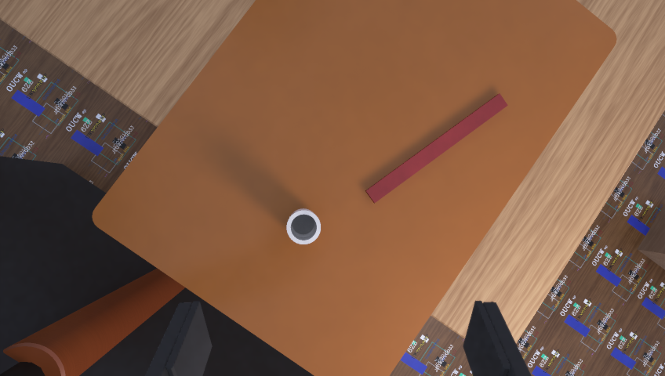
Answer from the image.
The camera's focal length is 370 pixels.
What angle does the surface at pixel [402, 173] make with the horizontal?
0 deg
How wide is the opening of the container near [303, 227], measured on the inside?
30 millimetres
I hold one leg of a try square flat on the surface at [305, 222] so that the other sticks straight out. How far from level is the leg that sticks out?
90 deg
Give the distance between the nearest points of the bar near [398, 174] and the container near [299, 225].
74 millimetres
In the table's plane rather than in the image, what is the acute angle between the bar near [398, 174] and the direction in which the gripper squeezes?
35 deg
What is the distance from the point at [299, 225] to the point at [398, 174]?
149 millimetres
